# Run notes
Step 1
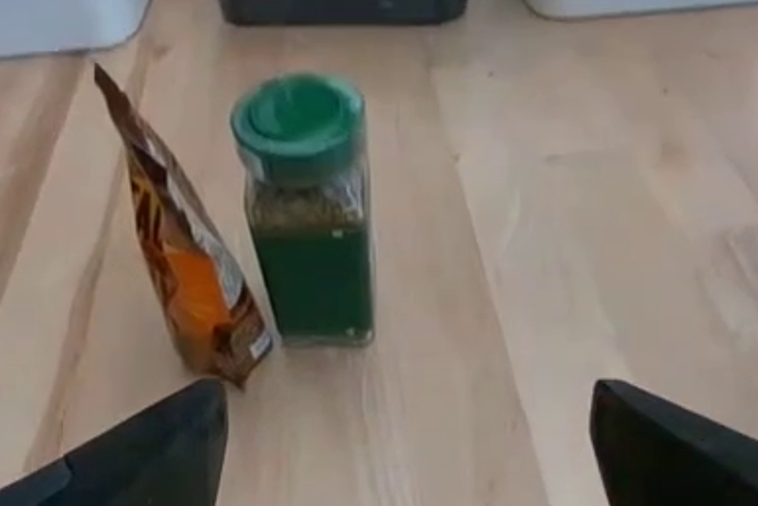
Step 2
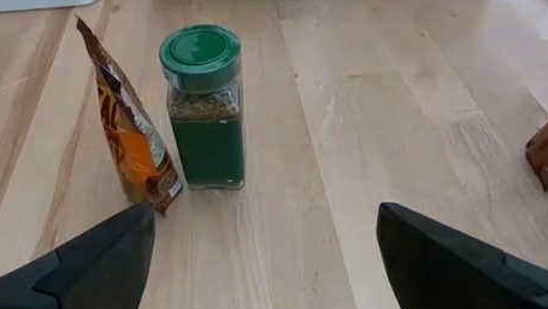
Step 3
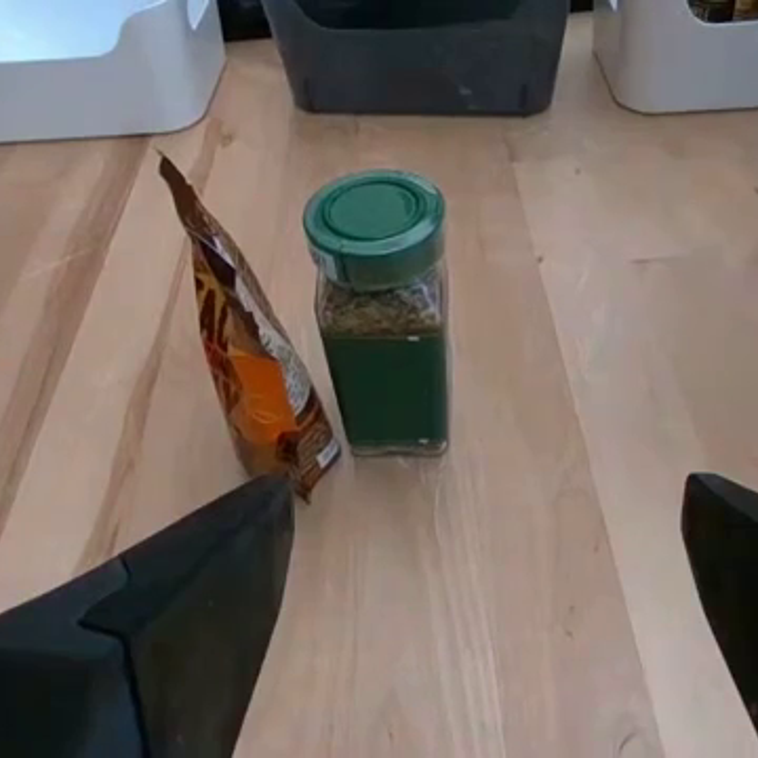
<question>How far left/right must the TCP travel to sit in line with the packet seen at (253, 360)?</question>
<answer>6.4 cm left</answer>
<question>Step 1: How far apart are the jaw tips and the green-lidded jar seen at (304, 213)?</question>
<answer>12.1 cm</answer>
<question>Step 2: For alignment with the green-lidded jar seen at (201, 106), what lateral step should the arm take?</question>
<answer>2.7 cm left</answer>
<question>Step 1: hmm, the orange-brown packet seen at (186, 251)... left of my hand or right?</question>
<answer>left</answer>
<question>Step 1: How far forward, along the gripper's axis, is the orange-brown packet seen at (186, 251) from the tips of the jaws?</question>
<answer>10.3 cm</answer>
